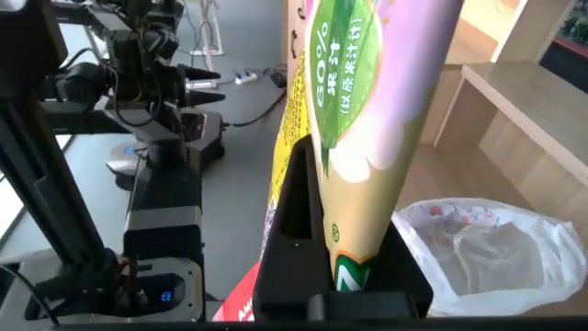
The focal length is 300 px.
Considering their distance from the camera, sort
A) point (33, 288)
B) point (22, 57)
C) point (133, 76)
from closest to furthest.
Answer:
point (22, 57)
point (33, 288)
point (133, 76)

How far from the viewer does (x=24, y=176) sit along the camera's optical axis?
0.977ft

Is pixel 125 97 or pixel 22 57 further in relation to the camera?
pixel 125 97

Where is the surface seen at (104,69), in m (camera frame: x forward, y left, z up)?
(0.576, 0.363, 0.182)

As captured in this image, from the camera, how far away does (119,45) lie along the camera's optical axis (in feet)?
1.788

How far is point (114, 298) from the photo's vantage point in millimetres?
463

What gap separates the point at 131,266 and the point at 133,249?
9.4 cm

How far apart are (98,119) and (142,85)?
123 millimetres

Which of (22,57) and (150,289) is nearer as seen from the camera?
(22,57)

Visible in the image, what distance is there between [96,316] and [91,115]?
1.251 feet

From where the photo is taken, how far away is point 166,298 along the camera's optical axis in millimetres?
518

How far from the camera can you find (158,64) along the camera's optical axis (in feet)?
1.962

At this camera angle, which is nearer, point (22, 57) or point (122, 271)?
point (22, 57)

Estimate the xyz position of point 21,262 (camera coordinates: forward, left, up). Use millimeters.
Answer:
(471, 428, -158)

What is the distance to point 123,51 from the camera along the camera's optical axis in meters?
0.554

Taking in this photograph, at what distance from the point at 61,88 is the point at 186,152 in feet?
0.877

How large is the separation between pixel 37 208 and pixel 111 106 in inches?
12.52

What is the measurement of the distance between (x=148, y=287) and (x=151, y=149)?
0.306m

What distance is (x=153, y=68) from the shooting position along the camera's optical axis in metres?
0.592

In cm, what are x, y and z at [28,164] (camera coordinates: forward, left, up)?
(29.0, 25.7, -0.1)

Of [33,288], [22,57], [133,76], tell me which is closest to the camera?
[22,57]

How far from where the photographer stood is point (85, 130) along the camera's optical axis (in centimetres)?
62.0

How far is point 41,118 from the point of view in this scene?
0.907 feet
